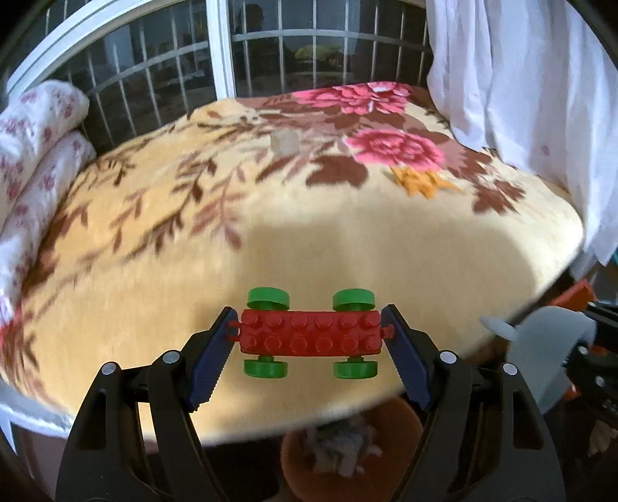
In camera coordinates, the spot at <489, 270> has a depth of 19 centimeters.
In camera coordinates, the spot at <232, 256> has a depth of 22 centimeters.
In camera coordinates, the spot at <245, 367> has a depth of 9 centimeters.
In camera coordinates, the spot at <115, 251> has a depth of 23 centimeters.
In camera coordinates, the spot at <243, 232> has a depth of 25 centimeters.
